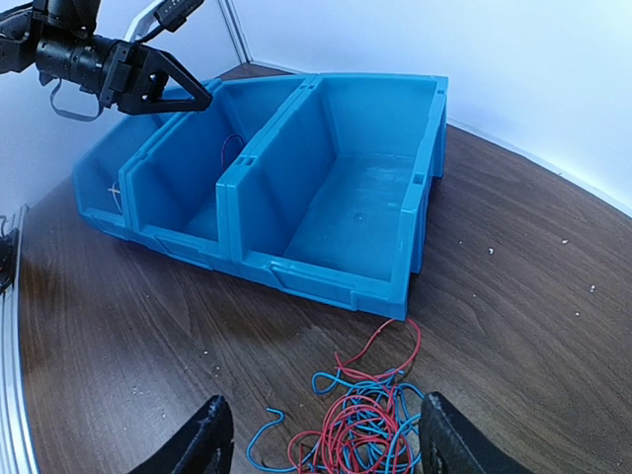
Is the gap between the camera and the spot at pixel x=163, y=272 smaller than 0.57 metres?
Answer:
yep
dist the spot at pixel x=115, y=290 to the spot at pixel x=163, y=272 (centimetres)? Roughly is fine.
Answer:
8 centimetres
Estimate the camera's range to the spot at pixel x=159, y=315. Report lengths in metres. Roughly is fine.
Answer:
0.33 metres
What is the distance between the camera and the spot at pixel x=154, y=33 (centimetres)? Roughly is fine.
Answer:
27 centimetres
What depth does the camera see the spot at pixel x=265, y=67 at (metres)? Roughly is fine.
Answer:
0.76 metres
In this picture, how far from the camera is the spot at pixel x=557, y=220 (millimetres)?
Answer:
301 millimetres
